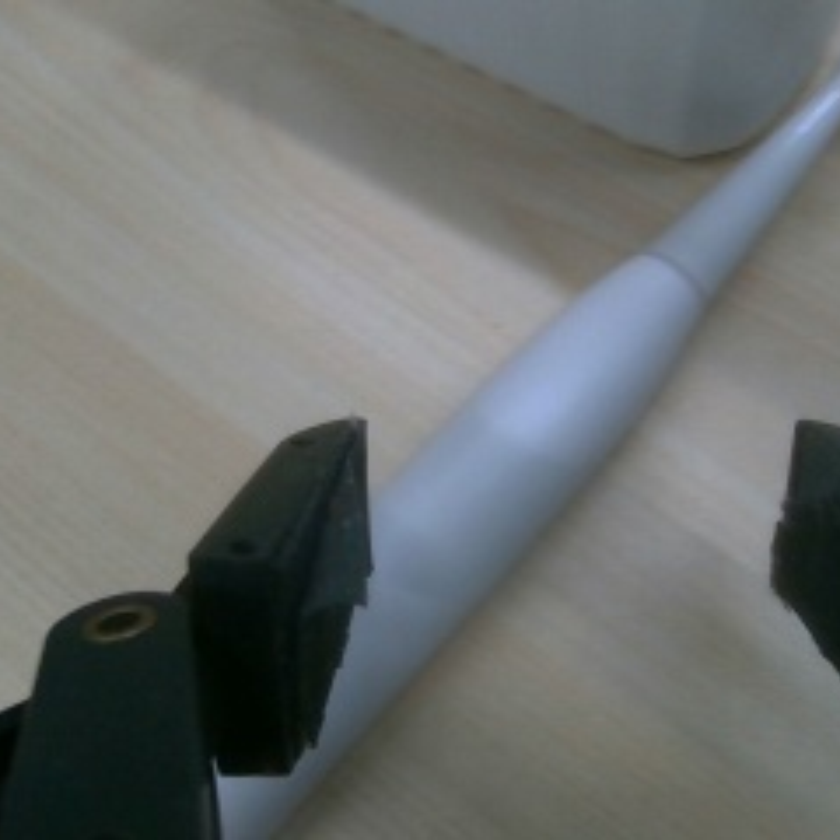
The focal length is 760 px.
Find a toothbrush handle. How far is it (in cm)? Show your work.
Pixel: (554, 411)
Edge pixels: (381, 489), (492, 586)
Apparent span = sqrt((492 - 381)^2 + (586 - 489)^2) = 147 px
Actual span ≈ 2.7 cm
Depth = focal length * actual span / apparent span = 760 * 2.7 / 147 = 14.0 cm
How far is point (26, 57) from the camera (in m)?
0.187
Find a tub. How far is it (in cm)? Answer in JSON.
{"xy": [624, 54], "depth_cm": 13.4}
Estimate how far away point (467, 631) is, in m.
0.138
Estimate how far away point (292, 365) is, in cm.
15.6
